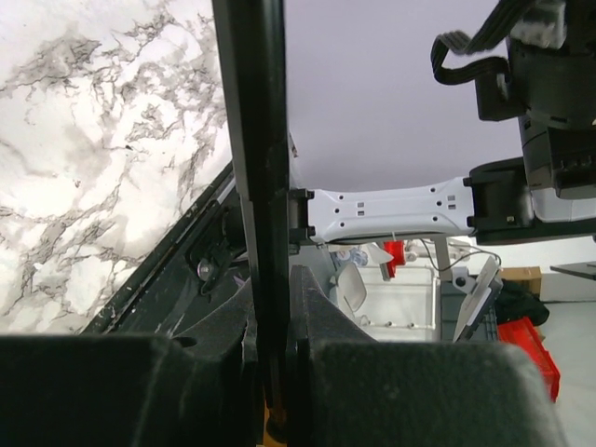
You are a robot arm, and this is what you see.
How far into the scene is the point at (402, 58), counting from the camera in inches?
Approx. 24.1 in.

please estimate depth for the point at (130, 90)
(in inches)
Approx. 16.0 in.

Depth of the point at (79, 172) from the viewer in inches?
Approx. 13.5 in.

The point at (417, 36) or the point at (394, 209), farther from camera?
The point at (417, 36).

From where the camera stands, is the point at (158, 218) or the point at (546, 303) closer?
The point at (158, 218).

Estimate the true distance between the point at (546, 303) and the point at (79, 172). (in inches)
Approx. 120.9 in.

